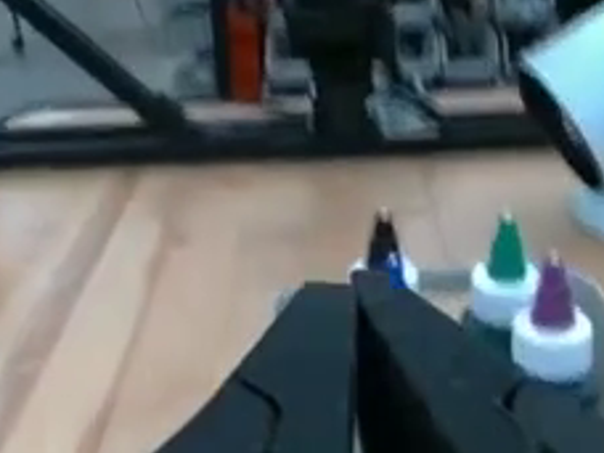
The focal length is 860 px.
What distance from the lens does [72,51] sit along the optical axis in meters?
0.72

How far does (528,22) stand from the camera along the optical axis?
86.49 inches

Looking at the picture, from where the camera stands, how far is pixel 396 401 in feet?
0.27

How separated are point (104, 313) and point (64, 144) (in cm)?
29.0

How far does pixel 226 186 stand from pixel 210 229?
0.264 feet

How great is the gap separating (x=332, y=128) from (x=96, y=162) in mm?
211

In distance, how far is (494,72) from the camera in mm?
2255

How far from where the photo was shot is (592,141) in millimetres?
531

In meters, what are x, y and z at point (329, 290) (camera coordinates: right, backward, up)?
(0.003, -0.100, -0.007)

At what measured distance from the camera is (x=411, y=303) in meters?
0.10

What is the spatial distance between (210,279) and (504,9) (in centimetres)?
184.0

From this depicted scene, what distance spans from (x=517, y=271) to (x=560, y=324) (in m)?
0.04

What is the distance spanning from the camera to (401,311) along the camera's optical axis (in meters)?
0.09

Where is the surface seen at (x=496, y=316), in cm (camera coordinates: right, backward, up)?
(7.7, -34.9, -3.5)

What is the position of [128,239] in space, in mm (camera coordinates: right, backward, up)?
(-126, -620, -9)

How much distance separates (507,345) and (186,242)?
0.31 meters

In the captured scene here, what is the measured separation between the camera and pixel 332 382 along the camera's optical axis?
0.07m

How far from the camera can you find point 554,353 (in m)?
0.31
